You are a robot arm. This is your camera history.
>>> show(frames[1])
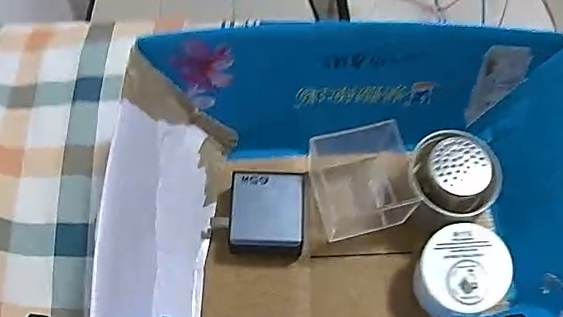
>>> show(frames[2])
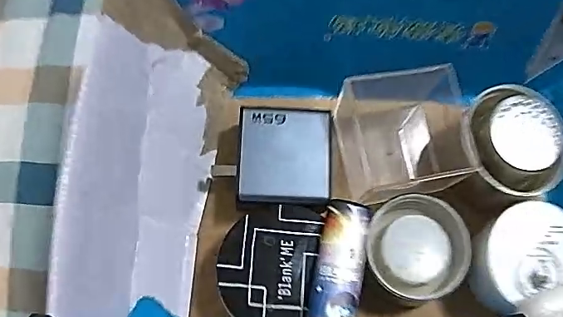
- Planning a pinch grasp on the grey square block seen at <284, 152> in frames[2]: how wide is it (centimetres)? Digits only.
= 5.2
